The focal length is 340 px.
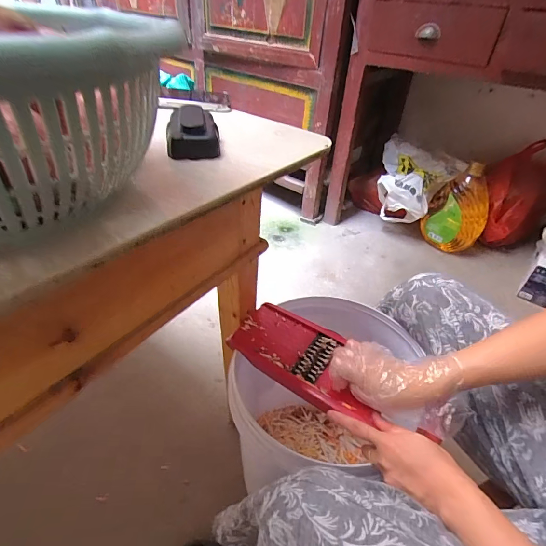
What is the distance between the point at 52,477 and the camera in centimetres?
62.4

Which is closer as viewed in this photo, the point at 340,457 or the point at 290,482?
the point at 290,482

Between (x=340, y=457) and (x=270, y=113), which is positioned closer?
(x=340, y=457)

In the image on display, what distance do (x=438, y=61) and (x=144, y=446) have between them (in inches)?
49.82

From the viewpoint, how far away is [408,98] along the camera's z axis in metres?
1.31

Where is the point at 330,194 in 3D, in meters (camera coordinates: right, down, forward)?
(0.236, -0.326, 1.389)

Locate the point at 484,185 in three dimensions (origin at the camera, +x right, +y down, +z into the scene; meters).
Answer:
(0.860, -0.354, 1.367)

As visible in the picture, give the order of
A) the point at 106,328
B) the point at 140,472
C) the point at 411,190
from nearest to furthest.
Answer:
the point at 106,328, the point at 140,472, the point at 411,190

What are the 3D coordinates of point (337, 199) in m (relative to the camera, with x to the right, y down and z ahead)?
(0.270, -0.306, 1.409)

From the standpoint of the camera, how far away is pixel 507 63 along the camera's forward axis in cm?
85.3

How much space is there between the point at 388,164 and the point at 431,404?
1.20m

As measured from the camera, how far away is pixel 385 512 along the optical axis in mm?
285

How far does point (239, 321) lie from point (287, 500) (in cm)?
28.1

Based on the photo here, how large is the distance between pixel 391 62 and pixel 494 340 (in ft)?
3.24

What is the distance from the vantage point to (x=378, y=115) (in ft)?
4.65

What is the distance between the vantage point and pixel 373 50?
3.377 ft

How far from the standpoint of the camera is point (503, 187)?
1.38 m

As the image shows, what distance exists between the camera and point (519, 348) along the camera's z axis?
1.175ft

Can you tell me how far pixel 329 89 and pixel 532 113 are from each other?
797mm

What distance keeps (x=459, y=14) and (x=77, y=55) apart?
1.10m

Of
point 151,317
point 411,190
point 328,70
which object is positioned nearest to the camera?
point 151,317

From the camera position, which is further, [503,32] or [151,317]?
[503,32]

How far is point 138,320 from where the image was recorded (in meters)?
0.34
